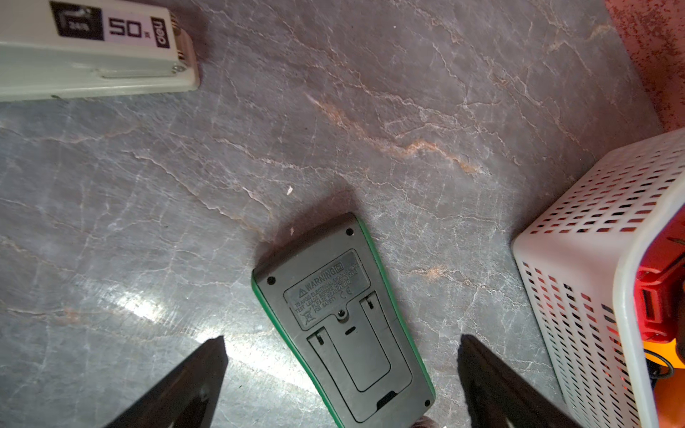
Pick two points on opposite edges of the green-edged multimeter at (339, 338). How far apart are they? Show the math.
True span ≈ 7.8 cm
Opposite edges: (300, 361), (397, 307)
Span in pixels = √((397 − 300)² + (361 − 307)²) = 111 px
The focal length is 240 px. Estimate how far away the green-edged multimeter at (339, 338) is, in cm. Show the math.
Depth = focal length × true span ÷ span in pixels = 240 × 7.8 ÷ 111 = 16.9 cm
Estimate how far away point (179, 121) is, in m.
0.154
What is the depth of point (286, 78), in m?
0.172
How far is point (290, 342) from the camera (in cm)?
16.2
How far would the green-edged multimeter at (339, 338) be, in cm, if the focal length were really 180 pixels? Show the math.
Depth = focal length × true span ÷ span in pixels = 180 × 7.8 ÷ 111 = 12.6 cm
